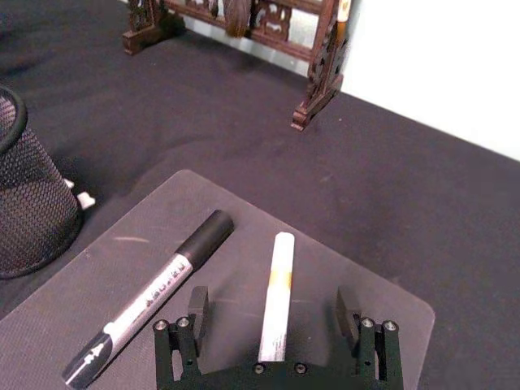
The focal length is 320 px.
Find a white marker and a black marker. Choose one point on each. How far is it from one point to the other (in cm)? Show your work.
White marker: at (281, 280), depth ≈ 20.4 cm
Black marker: at (162, 290), depth ≈ 20.0 cm
Difference across the image ≈ 7.5 cm
Depth difference = 20.4 - 20.0 = 0.4 cm
Distance = sqrt(difference across the image^2 + depth difference^2) = sqrt(7.5^2 + 0.4^2) = 7.5 cm
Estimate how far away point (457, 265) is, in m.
0.241
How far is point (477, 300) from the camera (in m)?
0.225
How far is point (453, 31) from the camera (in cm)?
28.6
